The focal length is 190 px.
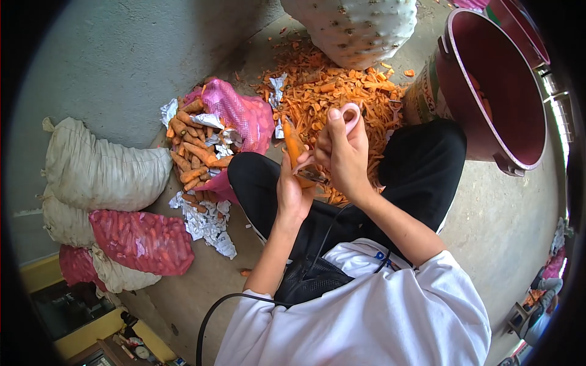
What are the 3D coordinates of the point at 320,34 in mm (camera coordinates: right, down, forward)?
(96, -551, 525)

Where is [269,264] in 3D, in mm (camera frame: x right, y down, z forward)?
(-46, 150, 324)

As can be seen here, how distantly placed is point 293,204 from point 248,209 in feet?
0.546

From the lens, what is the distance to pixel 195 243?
99.3cm

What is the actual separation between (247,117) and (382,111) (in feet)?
1.728

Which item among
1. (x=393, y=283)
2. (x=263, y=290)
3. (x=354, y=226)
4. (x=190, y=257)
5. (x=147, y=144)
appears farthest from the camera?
(x=147, y=144)

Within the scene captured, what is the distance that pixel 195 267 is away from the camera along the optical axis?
40.58 inches

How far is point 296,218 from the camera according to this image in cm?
31.9

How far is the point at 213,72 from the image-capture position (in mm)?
891

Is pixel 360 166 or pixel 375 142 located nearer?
pixel 360 166

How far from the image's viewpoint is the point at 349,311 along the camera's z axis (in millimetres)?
222

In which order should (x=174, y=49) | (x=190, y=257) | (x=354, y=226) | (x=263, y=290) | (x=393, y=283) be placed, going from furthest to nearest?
(x=190, y=257), (x=174, y=49), (x=354, y=226), (x=263, y=290), (x=393, y=283)

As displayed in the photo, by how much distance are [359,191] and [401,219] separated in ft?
0.300

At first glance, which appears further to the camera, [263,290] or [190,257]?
[190,257]

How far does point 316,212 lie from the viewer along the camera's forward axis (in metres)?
0.413

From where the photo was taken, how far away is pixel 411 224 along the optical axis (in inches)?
9.89

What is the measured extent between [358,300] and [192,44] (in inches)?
45.44

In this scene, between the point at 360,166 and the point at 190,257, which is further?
the point at 190,257

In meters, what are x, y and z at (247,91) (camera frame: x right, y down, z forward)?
(-0.237, -0.468, 0.847)

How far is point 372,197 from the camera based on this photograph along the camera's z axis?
24.4cm

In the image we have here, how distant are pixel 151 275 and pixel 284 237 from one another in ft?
4.350

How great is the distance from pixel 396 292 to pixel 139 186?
1.088 meters

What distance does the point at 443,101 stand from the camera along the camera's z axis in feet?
1.048
